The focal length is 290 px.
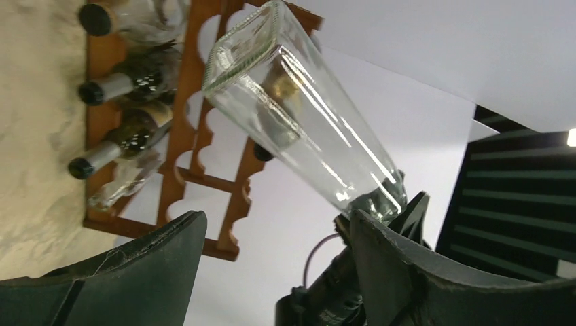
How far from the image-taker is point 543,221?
5.675ft

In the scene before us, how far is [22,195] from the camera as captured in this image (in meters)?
0.328

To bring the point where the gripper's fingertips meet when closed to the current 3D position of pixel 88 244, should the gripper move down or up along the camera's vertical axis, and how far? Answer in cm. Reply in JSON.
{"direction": "down", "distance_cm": 12.2}

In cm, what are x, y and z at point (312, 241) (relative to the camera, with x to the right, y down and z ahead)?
(5.7, 21.2, 82.0)

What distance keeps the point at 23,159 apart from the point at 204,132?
13.63 inches

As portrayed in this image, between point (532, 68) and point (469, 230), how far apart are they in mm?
1823

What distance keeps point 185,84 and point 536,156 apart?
2.277 meters

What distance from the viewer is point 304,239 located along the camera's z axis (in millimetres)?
815

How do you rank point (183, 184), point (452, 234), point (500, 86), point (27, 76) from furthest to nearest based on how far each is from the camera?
1. point (452, 234)
2. point (500, 86)
3. point (183, 184)
4. point (27, 76)

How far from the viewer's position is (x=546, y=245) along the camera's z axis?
1.680 metres

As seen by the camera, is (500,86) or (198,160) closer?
(198,160)

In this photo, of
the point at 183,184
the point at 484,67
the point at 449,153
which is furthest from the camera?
the point at 449,153

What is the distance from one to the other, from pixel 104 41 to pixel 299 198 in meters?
0.581

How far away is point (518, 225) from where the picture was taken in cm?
185.1

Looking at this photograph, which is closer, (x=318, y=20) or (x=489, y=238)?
(x=318, y=20)

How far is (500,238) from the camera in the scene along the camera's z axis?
1934 mm

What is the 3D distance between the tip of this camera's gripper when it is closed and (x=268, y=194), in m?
0.658

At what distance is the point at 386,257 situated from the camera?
9.1 cm

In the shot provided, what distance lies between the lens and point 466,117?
3.116 ft

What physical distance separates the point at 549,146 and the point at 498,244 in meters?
0.705

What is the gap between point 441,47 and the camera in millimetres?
706

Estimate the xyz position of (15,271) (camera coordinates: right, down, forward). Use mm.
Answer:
(-338, 129, 353)

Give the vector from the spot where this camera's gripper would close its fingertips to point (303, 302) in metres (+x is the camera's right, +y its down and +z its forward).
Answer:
(0.022, 0.146, 0.215)

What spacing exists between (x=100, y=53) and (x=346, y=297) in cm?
42.1

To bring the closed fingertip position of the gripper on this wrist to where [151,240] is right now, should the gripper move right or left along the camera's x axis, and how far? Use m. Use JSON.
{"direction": "left", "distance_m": 0.040}

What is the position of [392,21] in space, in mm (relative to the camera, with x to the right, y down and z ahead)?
(229, -330, 663)
